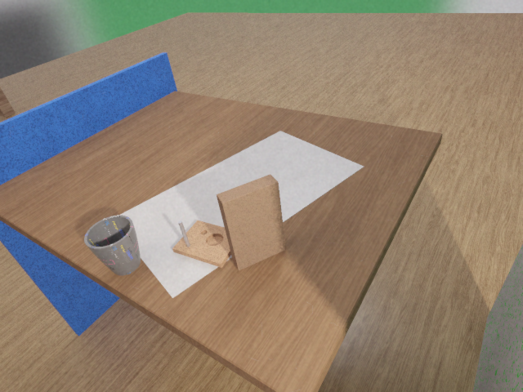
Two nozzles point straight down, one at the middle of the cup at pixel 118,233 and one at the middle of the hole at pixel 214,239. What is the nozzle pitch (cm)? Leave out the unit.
15.9
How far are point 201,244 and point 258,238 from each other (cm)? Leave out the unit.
12.2
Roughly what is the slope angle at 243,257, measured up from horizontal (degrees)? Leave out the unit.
90
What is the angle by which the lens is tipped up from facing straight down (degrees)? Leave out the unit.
52
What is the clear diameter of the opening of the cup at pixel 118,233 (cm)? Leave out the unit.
6.9
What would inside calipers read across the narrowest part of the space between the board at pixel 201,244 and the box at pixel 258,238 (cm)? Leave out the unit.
1.0
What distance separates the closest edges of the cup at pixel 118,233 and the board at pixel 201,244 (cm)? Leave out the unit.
5.5
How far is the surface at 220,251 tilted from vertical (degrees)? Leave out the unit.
90
